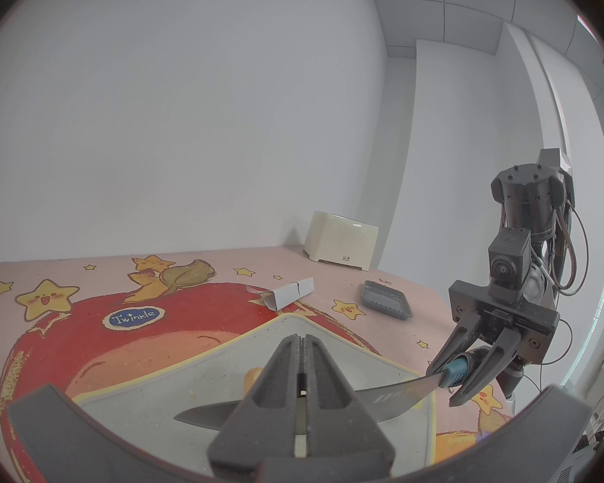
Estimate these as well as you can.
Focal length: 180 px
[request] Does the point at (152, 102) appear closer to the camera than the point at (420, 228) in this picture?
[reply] Yes.
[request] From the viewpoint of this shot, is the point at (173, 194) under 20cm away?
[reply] No.
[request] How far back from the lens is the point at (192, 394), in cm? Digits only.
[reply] 8.9
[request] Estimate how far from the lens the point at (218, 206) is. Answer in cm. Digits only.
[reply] 39.7
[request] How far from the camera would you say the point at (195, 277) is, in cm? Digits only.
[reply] 26.2
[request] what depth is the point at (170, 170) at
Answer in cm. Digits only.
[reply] 27.7
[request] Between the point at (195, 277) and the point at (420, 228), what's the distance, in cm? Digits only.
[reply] 138.5
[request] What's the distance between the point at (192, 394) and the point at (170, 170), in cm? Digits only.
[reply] 34.5
